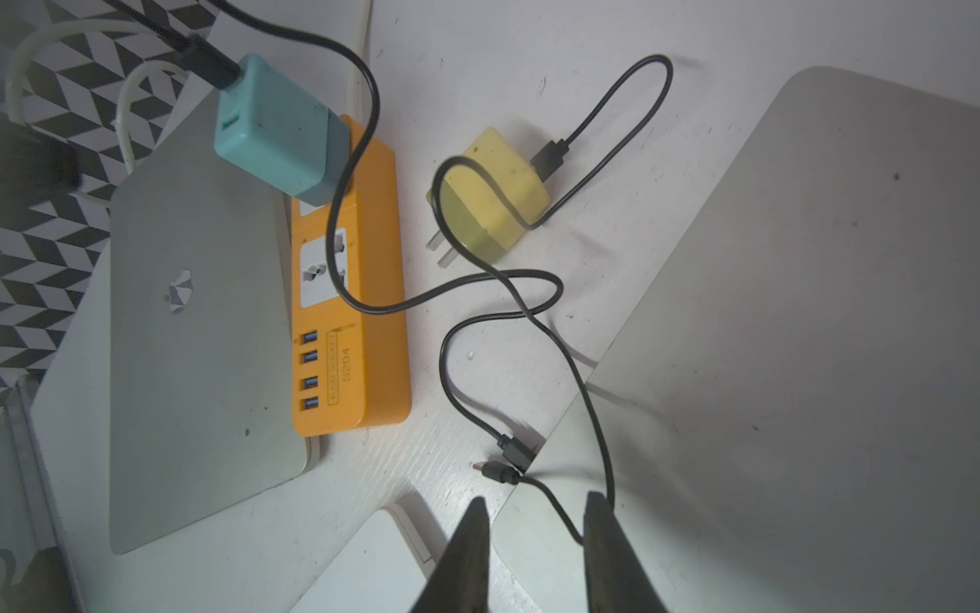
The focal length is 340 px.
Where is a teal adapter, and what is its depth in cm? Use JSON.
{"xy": [280, 135], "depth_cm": 15.0}
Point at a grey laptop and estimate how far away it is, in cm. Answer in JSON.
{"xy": [205, 443], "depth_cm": 22.8}
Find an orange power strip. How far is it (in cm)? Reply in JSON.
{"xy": [352, 390], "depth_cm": 16.1}
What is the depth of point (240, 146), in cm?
14.3
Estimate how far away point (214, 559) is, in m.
0.223
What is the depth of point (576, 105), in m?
0.170
